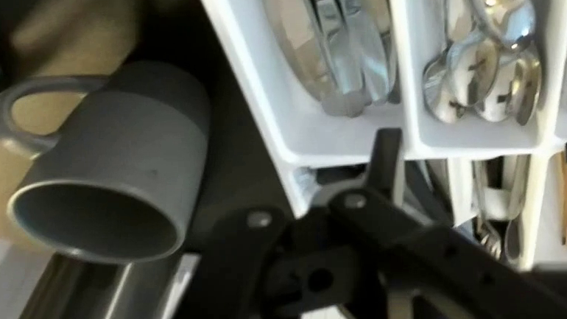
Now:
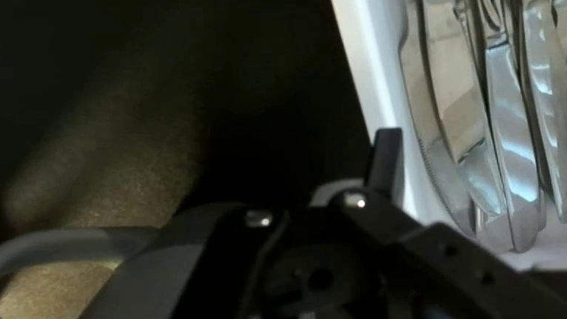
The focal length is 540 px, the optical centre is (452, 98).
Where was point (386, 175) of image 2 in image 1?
on the gripper
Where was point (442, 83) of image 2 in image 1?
[288, 20]
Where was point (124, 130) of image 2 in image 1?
[84, 11]
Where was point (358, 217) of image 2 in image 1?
on the gripper
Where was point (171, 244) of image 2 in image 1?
[115, 90]
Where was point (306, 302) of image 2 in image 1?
on the gripper
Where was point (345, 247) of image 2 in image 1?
on the gripper
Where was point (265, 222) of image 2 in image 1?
on the gripper
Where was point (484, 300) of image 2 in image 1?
on the gripper
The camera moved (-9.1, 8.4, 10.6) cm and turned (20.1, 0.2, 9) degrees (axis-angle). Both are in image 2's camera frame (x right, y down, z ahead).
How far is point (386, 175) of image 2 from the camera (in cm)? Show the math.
Same point in image 1: it moves with the camera, so can't triangulate
Estimated depth ≈ 12.8 cm
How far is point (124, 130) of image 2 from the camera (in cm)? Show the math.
Same point in image 1: (84, 11)
Lens distortion: small
With the camera's turn undone = (84, 11) rotated by (-20.1, -0.2, -9) degrees = (78, 263)
Disparity in y = 263 - 130 = 133 px
Pixels from centre = 263 - 98 = 165 px
Depth = (focal length × move down - pixels from centre × move ahead) / disparity = (540 × 8.4 - 165 × 10.6) / 133 = (4536 - 1749) / 133 = 2787 / 133 = 21.0 cm
